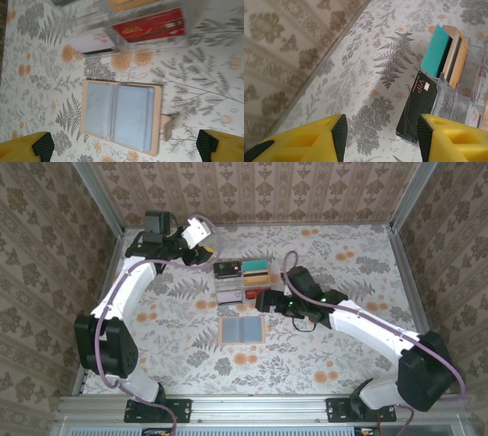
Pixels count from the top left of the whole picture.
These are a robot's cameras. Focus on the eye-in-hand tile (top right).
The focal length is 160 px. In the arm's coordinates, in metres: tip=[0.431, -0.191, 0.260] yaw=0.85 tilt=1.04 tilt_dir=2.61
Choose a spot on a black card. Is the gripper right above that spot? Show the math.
Black card: at (419, 106)
Where the gripper would land: (415, 143)
Error right in the image ≈ 0.011 m
Error up in the image ≈ 0.046 m
Image right, in the arm's axes = (cos(yaw), sin(yaw)) = (cos(0.85), sin(0.85)) = (0.660, 0.751)
Image up, in the arm's axes = (-sin(yaw), cos(yaw)) = (-0.751, 0.660)
Move = error right × image right + error up × image up = 0.011 × (0.660, 0.751) + 0.046 × (-0.751, 0.660) = (-0.027, 0.039) m
New position = tip + move = (0.431, -0.191) + (-0.027, 0.039) = (0.404, -0.152) m
Length of the move = √((-0.027)² + 0.039²) = 0.047 m
Lined up (within 0.02 m)? 0.047 ≥ 0.02, so no
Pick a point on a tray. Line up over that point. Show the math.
Tray: at (461, 103)
Where the gripper would land: (415, 143)
Error right in the image ≈ 0.080 m
Error up in the image ≈ 0.072 m
Image right, in the arm's axes = (cos(yaw), sin(yaw)) = (cos(0.85), sin(0.85)) = (0.660, 0.751)
Image up, in the arm's axes = (-sin(yaw), cos(yaw)) = (-0.751, 0.660)
Move = error right × image right + error up × image up = 0.080 × (0.660, 0.751) + 0.072 × (-0.751, 0.660) = (-0.001, 0.108) m
New position = tip + move = (0.431, -0.191) + (-0.001, 0.108) = (0.430, -0.083) m
Length of the move = √((-0.001)² + 0.108²) = 0.108 m
Lined up already (within 0.02 m)? 0.108 ≥ 0.02, so no
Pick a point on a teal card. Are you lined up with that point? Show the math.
Teal card: at (437, 50)
Where the gripper would land: (415, 143)
Error right in the image ≈ 0.051 m
Error up in the image ≈ 0.134 m
Image right, in the arm's axes = (cos(yaw), sin(yaw)) = (cos(0.85), sin(0.85)) = (0.660, 0.751)
Image up, in the arm's axes = (-sin(yaw), cos(yaw)) = (-0.751, 0.660)
Move = error right × image right + error up × image up = 0.051 × (0.660, 0.751) + 0.134 × (-0.751, 0.660) = (-0.067, 0.127) m
New position = tip + move = (0.431, -0.191) + (-0.067, 0.127) = (0.364, -0.064) m
Length of the move = √((-0.067)² + 0.127²) = 0.144 m
Lined up (within 0.02 m)? 0.144 ≥ 0.02, so no
